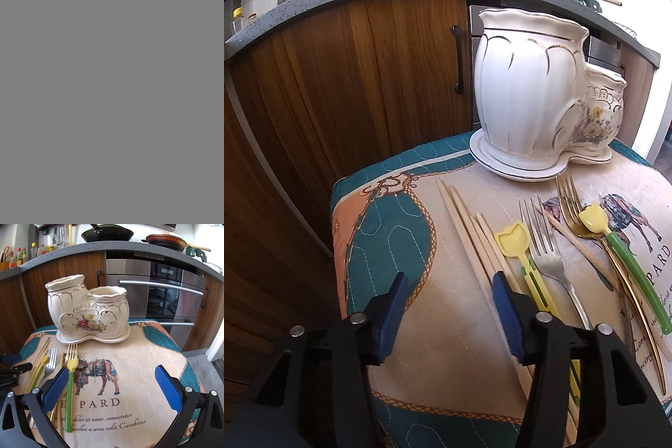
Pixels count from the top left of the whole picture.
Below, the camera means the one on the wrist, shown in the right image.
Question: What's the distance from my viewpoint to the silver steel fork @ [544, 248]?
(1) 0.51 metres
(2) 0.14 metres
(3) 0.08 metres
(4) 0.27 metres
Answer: 2

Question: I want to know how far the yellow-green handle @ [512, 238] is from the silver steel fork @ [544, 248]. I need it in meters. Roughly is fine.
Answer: 0.03 metres

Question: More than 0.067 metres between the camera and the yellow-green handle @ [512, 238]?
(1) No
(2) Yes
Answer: 2

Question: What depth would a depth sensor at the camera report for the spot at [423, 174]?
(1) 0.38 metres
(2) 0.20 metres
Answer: 2

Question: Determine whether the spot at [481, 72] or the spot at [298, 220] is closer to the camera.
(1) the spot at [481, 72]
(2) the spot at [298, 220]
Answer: 1

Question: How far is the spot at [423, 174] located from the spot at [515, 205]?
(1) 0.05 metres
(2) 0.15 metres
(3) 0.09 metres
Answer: 3

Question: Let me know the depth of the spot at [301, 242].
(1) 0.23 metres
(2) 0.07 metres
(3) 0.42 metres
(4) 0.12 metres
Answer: 3

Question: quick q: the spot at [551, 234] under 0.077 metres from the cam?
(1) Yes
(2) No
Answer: 2

